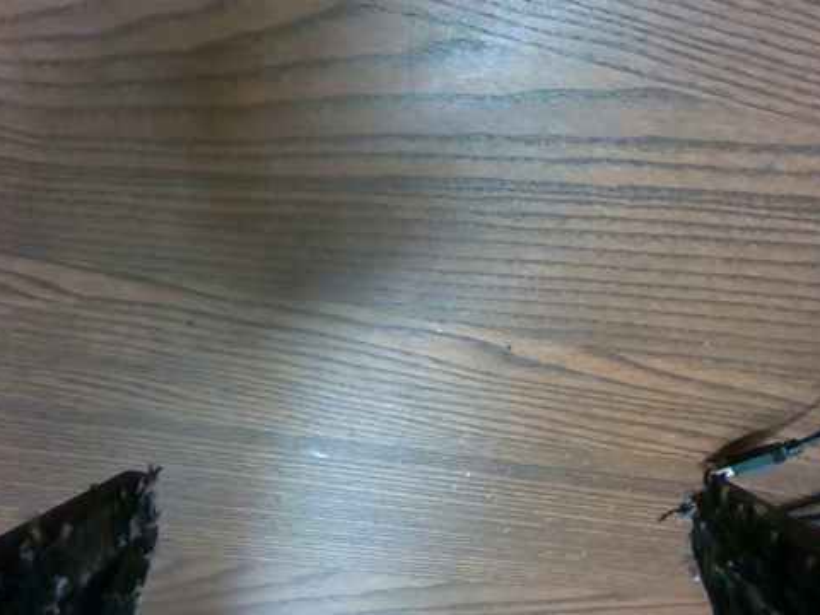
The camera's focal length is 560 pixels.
Q: In this wrist-cam shot, is the small connector at <767, 455> on the left or the right side of the fingers?
A: My answer: right.
Q: What distance along the pointing axis separates the jaws from the small connector at <767, 455>?
A: Approximately 0.17 m.
